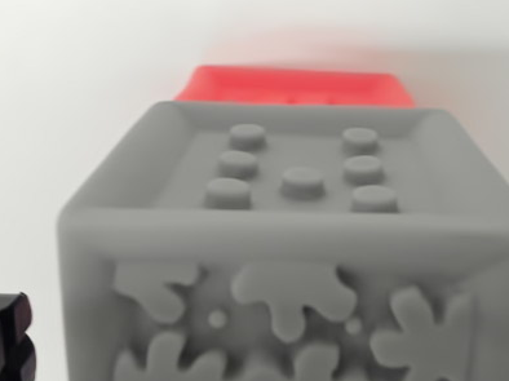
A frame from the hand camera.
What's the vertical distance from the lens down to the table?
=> 17.4 centimetres
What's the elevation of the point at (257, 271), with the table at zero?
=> 10.5 centimetres
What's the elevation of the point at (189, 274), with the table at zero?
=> 10.5 centimetres
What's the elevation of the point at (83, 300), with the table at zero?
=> 10.6 centimetres
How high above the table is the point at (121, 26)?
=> 0.0 centimetres
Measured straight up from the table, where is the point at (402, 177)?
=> 8.5 centimetres
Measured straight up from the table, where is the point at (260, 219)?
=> 10.3 centimetres
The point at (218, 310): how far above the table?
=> 10.4 centimetres
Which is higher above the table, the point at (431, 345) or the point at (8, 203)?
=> The point at (431, 345)
